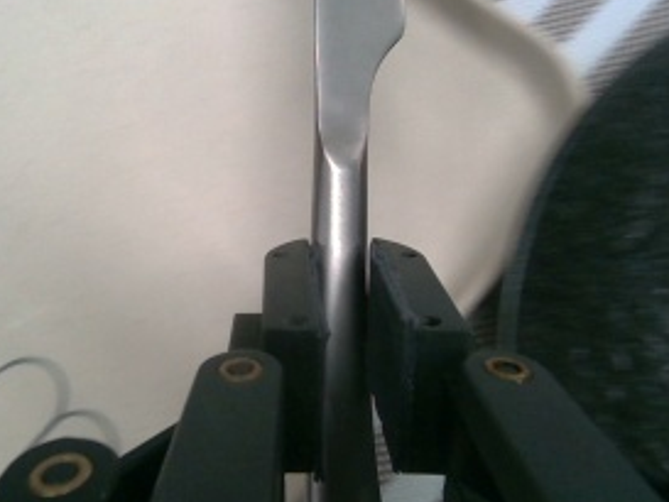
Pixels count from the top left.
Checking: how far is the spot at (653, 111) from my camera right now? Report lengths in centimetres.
Roughly 13.5 centimetres from the viewpoint.
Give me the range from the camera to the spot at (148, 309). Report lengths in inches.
6.0 inches.
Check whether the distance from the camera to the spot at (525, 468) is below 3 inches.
yes
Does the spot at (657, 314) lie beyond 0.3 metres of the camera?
no
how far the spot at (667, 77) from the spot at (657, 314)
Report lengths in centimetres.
It's about 5.8 centimetres.
